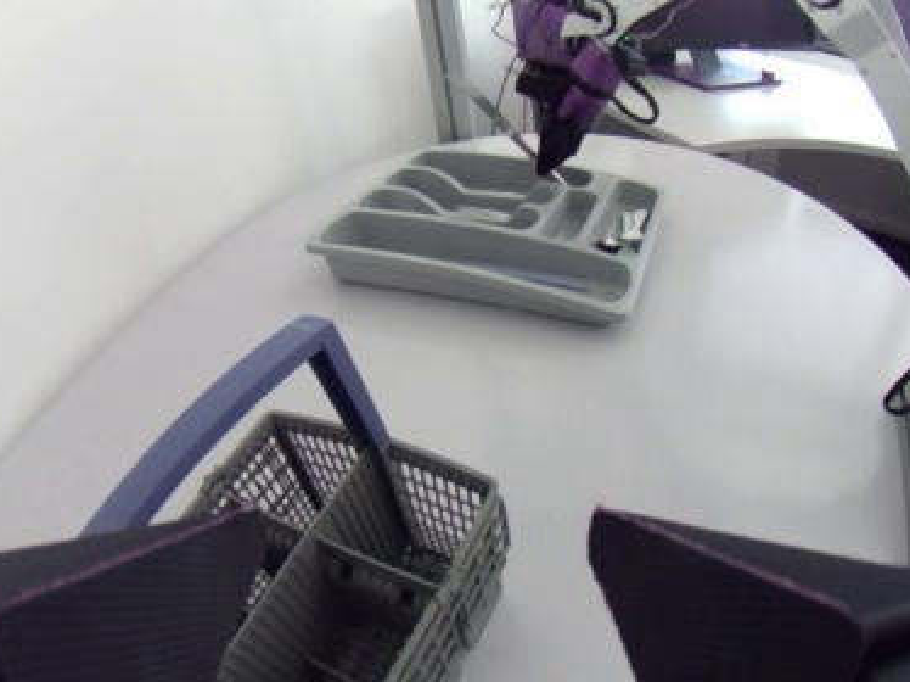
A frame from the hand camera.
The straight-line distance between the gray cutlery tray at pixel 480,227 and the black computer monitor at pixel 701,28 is 94.3 cm.
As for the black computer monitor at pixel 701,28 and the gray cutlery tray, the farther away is the black computer monitor.
